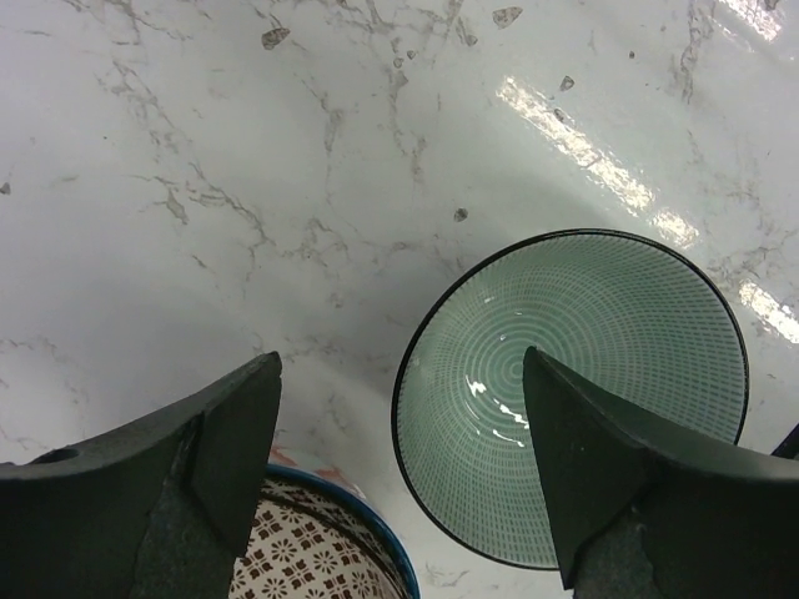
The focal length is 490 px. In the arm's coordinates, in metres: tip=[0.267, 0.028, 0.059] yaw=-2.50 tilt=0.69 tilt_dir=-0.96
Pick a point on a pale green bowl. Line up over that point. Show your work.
Pale green bowl: at (612, 302)
Going straight down, the gripper lands at: (401, 362)
Offset right in the picture: about 0.075 m
Offset up in the picture: about 0.012 m
Picture right, in the arm's axes = (cos(yaw), sin(yaw)) = (cos(-2.50), sin(-2.50)) = (-0.801, -0.598)
Picture up, in the arm's axes = (-sin(yaw), cos(yaw)) = (0.598, -0.801)
Move = offset right * picture right + offset up * picture up = 0.075 * (-0.801, -0.598) + 0.012 * (0.598, -0.801) = (-0.053, -0.054) m
New position = tip + move = (0.267, 0.028) + (-0.053, -0.054) = (0.214, -0.026) m
Length of the move = sqrt((-0.053)^2 + (-0.054)^2) = 0.076 m
Lined up already (within 0.02 m)? 0.076 >= 0.02, so no
